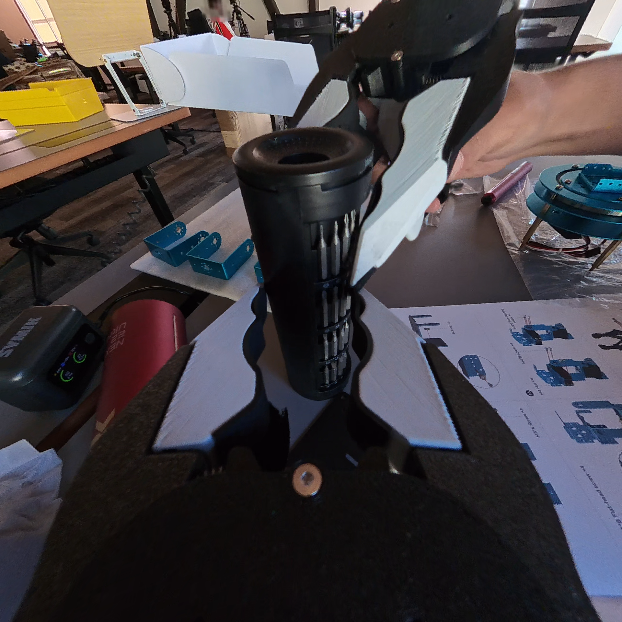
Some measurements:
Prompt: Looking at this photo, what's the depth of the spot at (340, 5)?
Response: 4684 mm

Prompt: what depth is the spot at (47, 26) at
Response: 4381 mm

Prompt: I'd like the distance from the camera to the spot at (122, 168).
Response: 936 mm

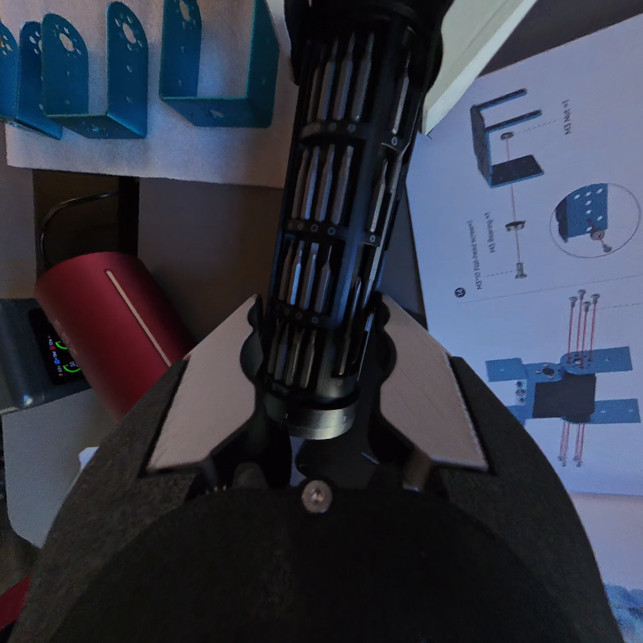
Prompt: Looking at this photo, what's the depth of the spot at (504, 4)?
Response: 75 mm

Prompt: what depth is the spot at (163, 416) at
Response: 71 mm

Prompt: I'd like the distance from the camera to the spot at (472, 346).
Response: 144 mm

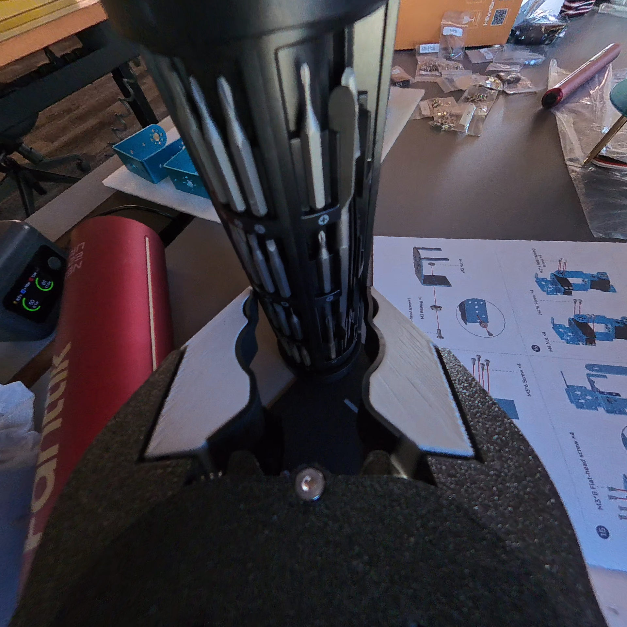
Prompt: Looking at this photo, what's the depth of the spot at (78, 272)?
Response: 161 mm

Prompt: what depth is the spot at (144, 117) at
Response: 1173 mm

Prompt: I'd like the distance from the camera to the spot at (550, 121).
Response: 304 mm

